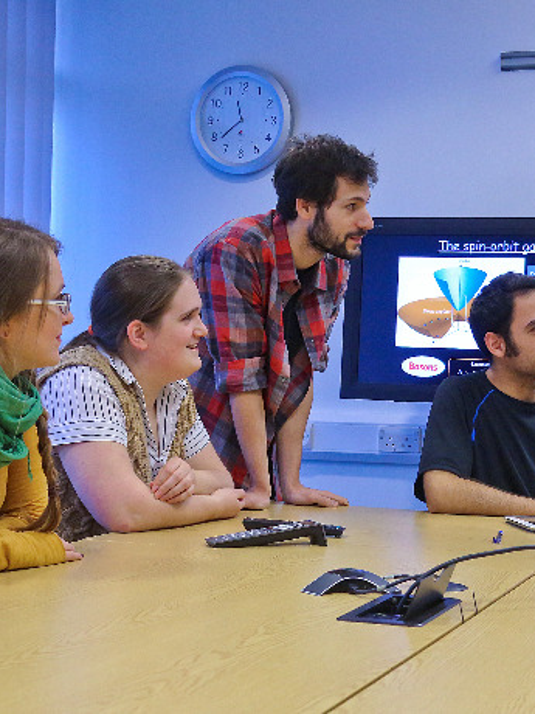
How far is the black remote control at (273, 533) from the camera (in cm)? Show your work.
Edges: (206, 539), (326, 536)
Real size parallel to the image plane ≈ 18.9 cm
Size in the image = √((326 − 206)² + (539 − 536)²) = 120 px
Focal length ≈ 1090 px
Distance = focal length × real size / size in the image = 1090 × 18.9 / 120 = 171.7 cm
